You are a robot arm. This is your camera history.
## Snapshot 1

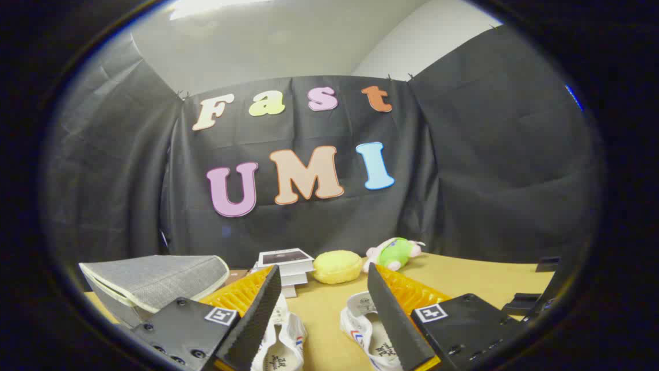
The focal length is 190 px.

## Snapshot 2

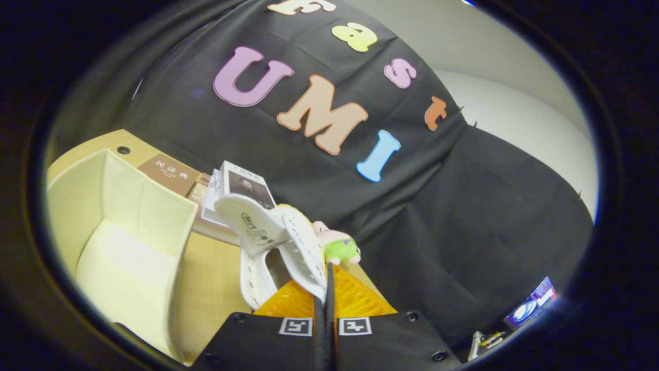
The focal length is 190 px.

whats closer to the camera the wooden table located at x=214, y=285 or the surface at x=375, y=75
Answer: The wooden table located at x=214, y=285
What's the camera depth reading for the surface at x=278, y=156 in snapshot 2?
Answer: 0.822 metres
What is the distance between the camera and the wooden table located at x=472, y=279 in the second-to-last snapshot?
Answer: 0.293 metres
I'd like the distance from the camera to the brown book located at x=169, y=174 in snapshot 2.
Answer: 0.383 metres
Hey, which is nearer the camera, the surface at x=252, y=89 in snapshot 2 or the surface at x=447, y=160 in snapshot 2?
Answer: The surface at x=252, y=89 in snapshot 2
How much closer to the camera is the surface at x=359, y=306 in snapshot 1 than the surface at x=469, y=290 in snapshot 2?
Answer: 0.430 metres
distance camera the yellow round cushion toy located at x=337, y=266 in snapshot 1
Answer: 0.482 metres
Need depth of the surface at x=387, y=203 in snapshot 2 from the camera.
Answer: 1.130 metres
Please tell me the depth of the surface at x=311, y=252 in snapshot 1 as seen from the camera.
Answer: 0.893 metres
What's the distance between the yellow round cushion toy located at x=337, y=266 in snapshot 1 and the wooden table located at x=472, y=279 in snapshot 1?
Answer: 0.373 metres
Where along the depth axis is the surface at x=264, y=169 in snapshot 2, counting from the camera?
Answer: 0.819 metres
